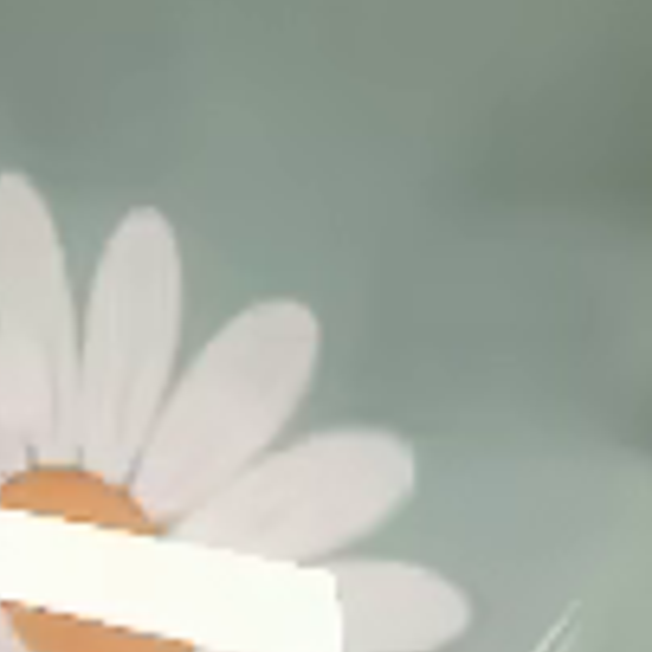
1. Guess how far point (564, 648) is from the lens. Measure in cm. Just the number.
19.3
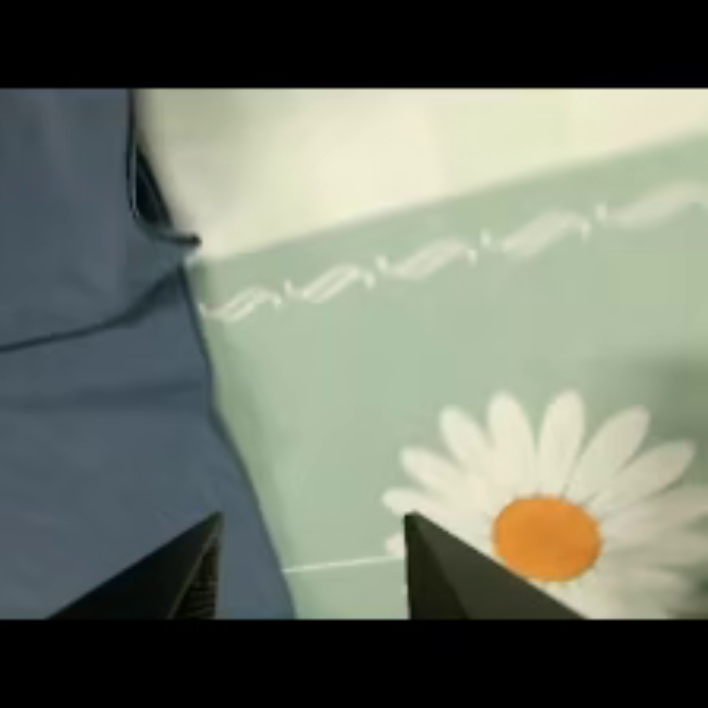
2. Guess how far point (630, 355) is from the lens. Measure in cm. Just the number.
24.8
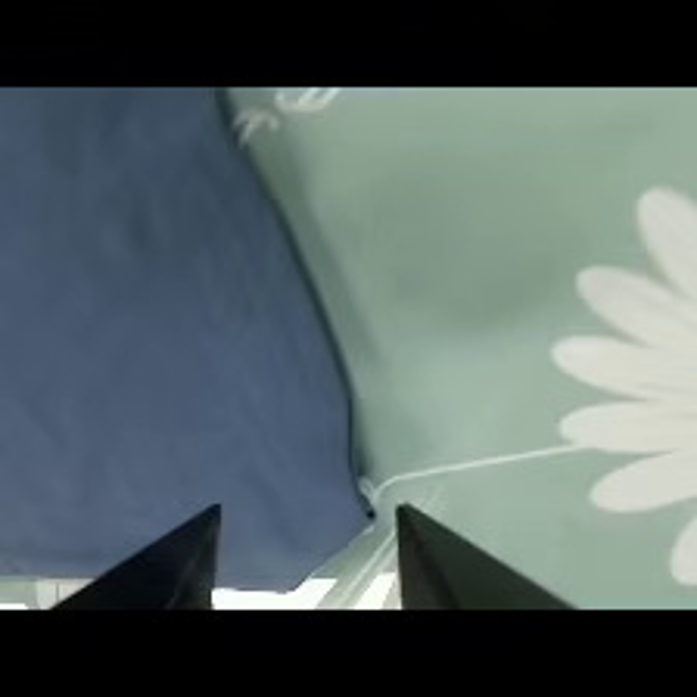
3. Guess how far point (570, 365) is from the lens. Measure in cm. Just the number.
19.4
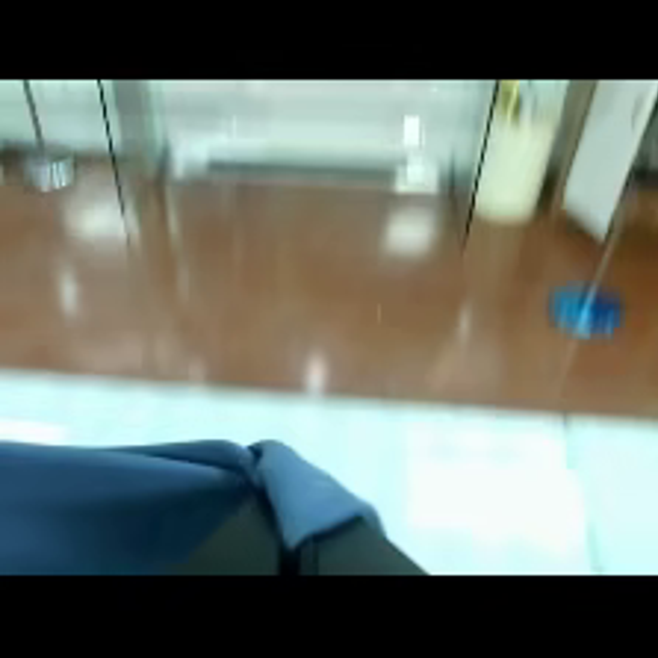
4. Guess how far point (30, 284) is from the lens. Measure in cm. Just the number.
108.2
